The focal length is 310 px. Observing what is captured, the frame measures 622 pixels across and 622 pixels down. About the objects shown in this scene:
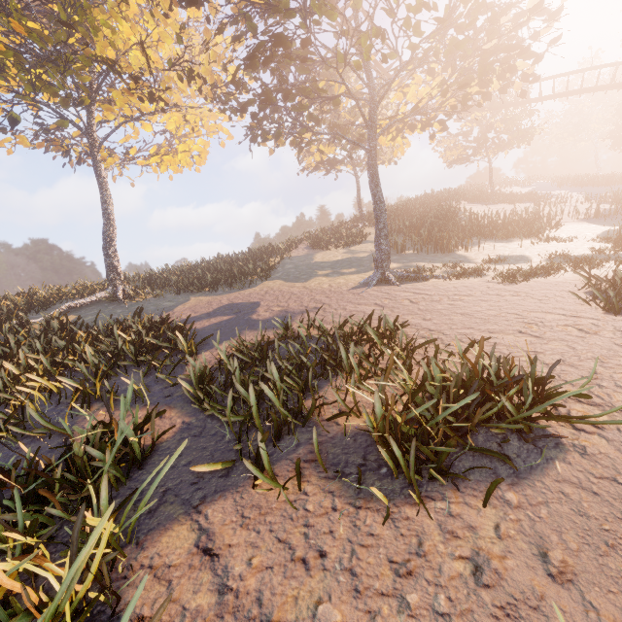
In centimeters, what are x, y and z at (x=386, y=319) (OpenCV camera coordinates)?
(200, 22, 827)

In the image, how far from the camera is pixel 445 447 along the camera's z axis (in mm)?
3623

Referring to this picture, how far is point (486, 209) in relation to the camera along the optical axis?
30047 millimetres

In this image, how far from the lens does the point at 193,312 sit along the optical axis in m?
13.8

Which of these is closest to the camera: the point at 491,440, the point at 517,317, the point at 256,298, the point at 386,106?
the point at 491,440

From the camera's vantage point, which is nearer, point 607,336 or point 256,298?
point 607,336

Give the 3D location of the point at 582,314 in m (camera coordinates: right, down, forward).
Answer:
(7.45, 0.09, 8.53)

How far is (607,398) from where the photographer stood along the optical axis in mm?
4941

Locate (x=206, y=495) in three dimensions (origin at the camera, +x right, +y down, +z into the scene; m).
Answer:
(-1.33, 2.34, 3.95)

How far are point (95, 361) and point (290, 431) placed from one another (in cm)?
582

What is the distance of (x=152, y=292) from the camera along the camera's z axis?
17219 mm

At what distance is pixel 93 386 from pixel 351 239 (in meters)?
21.3

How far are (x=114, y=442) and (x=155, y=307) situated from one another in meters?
11.8

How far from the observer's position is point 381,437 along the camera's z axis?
4.14 meters

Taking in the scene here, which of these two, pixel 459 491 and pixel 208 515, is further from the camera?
pixel 208 515

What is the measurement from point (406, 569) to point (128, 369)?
807cm

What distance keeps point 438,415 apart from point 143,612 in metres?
3.59

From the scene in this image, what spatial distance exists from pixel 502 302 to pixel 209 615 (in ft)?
35.7

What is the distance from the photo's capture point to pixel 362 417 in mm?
5133

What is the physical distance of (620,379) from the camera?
5387 mm

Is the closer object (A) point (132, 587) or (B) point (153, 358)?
(A) point (132, 587)

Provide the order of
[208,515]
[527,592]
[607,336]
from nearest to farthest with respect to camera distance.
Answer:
[527,592] → [208,515] → [607,336]

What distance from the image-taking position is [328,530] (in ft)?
10.9
